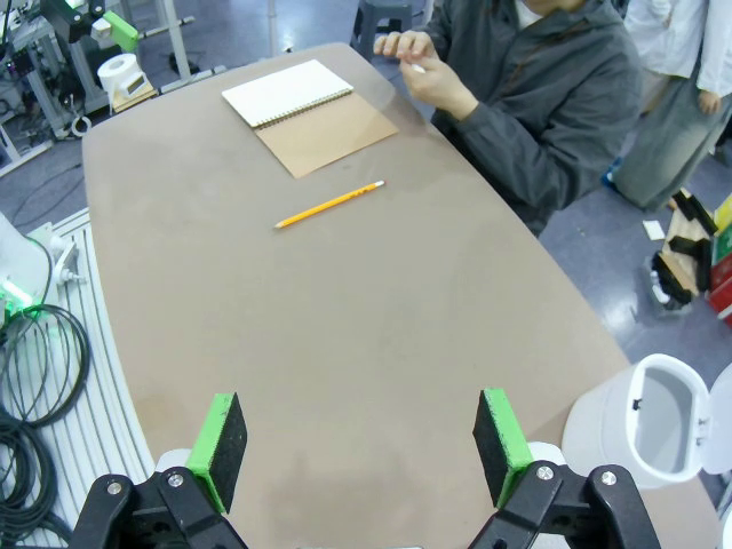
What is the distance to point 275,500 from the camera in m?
0.40

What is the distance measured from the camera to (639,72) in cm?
50.7

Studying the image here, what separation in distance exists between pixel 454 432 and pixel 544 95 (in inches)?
20.36

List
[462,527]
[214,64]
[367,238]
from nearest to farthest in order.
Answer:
[462,527]
[367,238]
[214,64]

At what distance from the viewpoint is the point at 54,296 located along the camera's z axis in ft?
2.04

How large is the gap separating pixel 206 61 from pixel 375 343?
2572 mm

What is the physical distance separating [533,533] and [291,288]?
47.1cm

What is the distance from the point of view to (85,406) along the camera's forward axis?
54.8 centimetres

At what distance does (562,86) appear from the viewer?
0.54 metres

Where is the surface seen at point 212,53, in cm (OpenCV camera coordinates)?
(-103.4, -155.4, 233.6)

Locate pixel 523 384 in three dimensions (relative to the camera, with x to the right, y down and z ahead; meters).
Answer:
(0.192, 0.122, 0.478)

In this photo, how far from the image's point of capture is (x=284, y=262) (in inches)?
21.17

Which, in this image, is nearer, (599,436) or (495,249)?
(599,436)

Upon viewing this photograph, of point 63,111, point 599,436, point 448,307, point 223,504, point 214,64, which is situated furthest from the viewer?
point 214,64

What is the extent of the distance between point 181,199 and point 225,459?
55.6cm

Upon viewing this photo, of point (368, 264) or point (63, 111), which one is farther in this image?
point (63, 111)

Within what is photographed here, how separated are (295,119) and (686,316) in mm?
1988

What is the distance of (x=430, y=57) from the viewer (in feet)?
1.88

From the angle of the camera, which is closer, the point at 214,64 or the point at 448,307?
the point at 448,307

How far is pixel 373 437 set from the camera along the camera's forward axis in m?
0.44

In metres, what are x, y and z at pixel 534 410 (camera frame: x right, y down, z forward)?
(0.204, 0.151, 0.463)

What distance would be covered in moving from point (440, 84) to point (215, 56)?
7.832 ft

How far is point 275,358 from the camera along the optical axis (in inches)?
18.65
